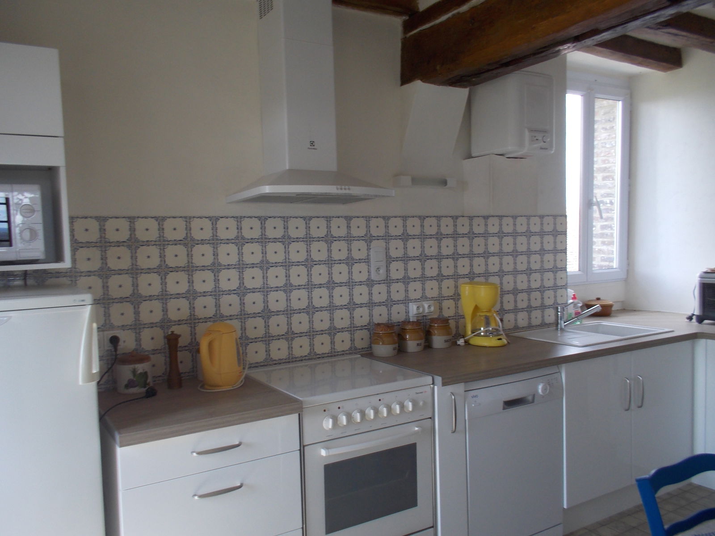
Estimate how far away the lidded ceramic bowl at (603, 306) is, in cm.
420.5
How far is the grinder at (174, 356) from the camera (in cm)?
238.8
